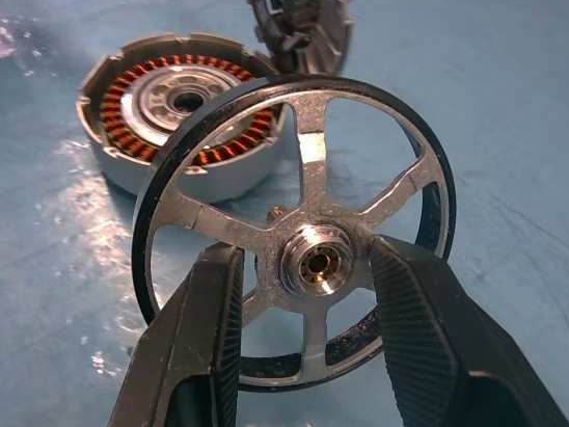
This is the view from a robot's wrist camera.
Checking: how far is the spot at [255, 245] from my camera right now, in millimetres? 95 millimetres or so.
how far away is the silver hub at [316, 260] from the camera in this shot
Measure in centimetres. It's roughly 10.1 centimetres from the lens.
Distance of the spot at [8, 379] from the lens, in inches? 5.4 inches.
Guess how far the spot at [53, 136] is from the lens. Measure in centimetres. The camera is 20.4 centimetres from the spot at [53, 136].
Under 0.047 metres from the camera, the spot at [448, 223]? No.
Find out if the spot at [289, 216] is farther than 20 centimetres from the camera No.
